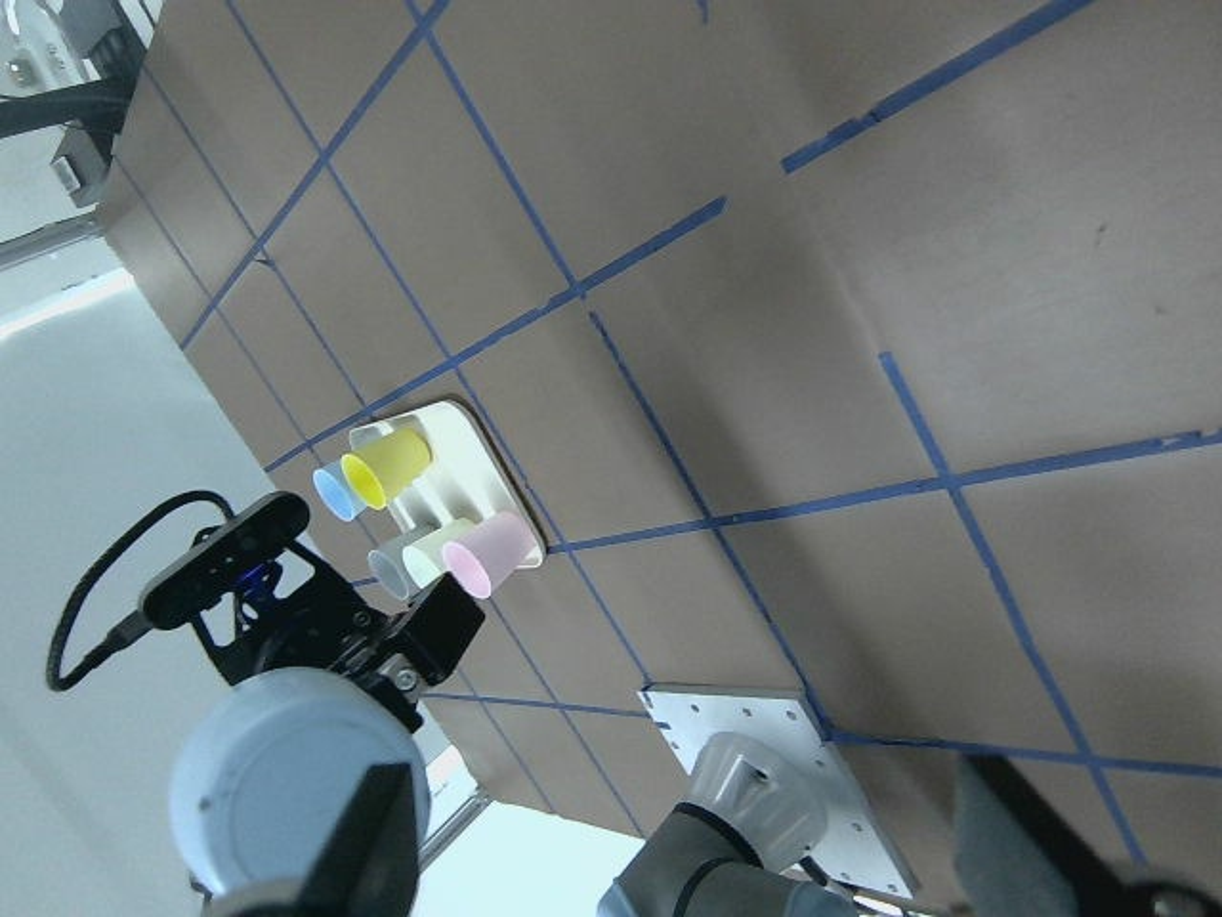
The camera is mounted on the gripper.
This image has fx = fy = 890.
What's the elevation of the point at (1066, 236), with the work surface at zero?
0mm
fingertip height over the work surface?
421mm
